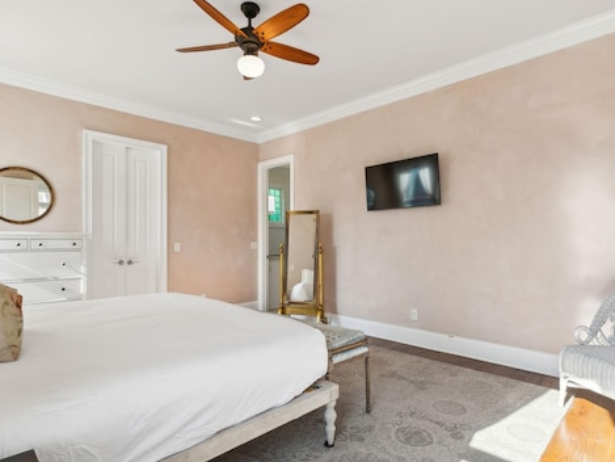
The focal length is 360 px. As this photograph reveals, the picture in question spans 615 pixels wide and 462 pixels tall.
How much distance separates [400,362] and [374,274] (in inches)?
46.7

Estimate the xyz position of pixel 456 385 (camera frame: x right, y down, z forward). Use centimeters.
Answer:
(115, 119, 272)

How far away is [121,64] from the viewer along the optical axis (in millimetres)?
3487

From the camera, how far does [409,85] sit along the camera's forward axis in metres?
3.89

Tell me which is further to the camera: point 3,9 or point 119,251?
point 119,251

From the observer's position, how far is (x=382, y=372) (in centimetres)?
302

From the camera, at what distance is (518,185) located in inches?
123

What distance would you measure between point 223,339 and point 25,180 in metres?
3.30

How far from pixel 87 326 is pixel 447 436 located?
2076 mm

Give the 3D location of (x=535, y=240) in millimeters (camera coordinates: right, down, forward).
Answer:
(1925, 90, 3012)

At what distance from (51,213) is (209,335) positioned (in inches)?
121

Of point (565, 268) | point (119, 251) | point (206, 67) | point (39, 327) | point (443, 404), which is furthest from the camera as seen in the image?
point (119, 251)

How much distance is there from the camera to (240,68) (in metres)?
2.47

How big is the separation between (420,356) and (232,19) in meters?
3.29

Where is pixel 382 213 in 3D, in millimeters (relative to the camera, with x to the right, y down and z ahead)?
(859, -191, 4147)

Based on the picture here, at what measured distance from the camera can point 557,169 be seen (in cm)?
291

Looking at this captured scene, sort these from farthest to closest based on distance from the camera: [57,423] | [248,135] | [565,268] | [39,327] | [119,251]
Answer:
[248,135]
[119,251]
[565,268]
[39,327]
[57,423]

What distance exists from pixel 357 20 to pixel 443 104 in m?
1.36

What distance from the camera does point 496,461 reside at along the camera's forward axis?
1756mm

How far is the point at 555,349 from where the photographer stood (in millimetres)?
2860

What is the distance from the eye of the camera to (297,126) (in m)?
5.10

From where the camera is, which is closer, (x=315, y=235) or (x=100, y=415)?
(x=100, y=415)

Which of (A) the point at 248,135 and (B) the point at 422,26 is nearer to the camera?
(B) the point at 422,26
